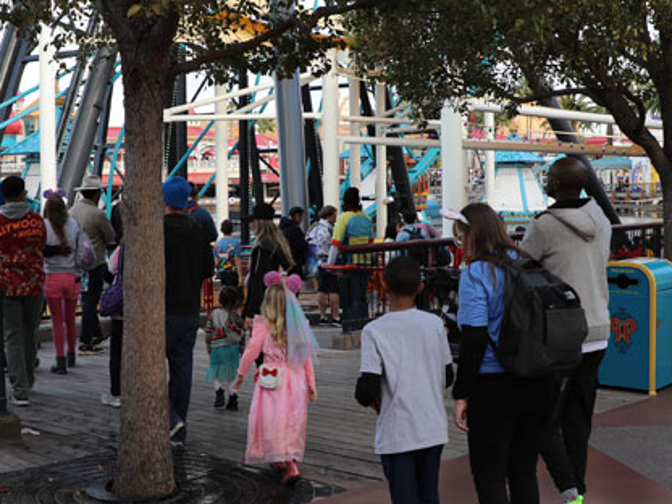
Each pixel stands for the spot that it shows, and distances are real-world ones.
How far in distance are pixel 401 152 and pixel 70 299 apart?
23.2 meters

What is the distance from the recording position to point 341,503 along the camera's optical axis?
6.54 metres

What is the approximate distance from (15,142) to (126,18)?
91.0ft

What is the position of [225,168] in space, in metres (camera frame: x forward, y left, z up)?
(27.18, 2.76, 2.07)

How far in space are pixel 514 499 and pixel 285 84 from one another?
16.5 m

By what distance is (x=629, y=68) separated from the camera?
17.4 metres

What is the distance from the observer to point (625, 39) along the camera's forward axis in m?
13.1

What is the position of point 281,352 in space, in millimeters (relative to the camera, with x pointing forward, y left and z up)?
(7018, 348, -639)

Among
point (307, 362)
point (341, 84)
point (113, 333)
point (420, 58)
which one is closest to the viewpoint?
point (307, 362)

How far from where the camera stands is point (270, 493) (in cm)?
673

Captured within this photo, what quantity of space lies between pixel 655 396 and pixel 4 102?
904 inches

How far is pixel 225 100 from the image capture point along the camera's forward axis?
25.2 meters

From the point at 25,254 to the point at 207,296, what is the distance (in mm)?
4913

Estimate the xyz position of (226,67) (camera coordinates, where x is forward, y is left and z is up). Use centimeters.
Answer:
(805, 81, 136)

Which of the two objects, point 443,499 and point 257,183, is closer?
point 443,499

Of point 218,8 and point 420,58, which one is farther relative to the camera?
point 420,58

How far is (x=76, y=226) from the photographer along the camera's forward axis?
10729mm

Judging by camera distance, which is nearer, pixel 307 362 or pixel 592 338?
pixel 592 338

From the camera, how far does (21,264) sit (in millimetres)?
9296

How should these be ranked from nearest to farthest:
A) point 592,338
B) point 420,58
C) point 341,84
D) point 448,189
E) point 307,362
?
point 592,338
point 307,362
point 420,58
point 448,189
point 341,84

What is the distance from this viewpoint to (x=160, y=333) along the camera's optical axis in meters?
6.83

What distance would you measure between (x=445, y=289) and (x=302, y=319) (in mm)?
5199

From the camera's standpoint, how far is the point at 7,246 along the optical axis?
9224 mm
